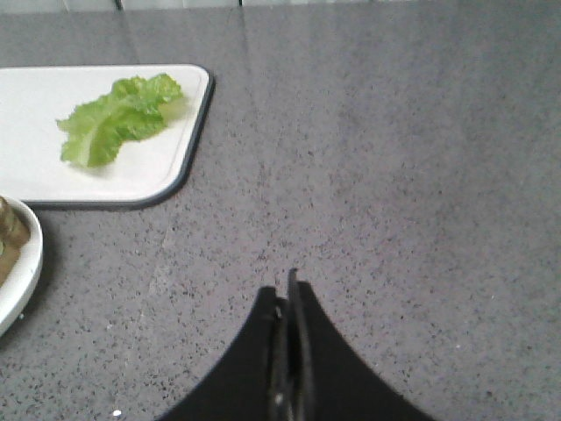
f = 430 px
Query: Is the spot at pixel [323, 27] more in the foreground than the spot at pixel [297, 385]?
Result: No
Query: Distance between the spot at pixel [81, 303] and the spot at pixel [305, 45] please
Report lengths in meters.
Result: 0.425 meters
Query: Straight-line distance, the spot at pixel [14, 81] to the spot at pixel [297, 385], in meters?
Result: 0.585 meters
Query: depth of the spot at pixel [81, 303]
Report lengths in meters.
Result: 0.324 meters
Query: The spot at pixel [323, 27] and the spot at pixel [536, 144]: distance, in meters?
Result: 0.328 meters
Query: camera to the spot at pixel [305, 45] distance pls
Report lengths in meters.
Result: 0.580 meters
